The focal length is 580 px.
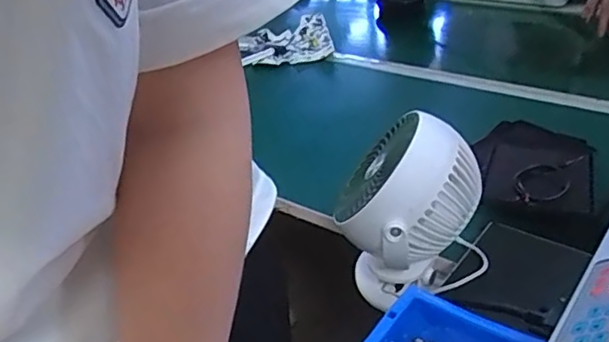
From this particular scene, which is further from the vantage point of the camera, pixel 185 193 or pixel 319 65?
pixel 319 65

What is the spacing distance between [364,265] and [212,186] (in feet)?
1.35

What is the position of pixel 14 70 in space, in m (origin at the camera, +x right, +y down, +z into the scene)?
(-0.095, -0.033, 0.190)

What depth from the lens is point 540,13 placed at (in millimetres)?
1413

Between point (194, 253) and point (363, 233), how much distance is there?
288 millimetres

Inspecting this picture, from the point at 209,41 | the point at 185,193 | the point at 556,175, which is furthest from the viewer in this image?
the point at 556,175

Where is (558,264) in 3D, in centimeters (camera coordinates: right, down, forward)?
(26.2, 9.7, 59.6)

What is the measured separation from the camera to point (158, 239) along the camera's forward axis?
0.891 ft

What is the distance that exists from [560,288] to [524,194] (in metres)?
0.10

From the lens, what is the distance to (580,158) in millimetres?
711

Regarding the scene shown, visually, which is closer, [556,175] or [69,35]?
[69,35]

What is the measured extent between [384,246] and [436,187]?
0.07 meters

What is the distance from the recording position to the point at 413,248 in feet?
1.73

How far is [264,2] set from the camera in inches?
9.89

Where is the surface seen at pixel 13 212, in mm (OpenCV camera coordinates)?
(-104, 15, 207)

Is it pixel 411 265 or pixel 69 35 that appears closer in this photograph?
pixel 69 35

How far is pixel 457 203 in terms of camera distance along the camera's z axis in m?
0.52

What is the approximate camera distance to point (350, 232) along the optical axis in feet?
1.82

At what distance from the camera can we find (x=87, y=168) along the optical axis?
0.22m

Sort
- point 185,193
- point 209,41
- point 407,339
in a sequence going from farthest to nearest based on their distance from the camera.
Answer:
point 407,339 > point 185,193 > point 209,41

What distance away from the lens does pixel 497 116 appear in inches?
39.41

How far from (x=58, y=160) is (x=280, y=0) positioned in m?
0.12

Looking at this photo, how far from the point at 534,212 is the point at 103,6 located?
54.6 cm
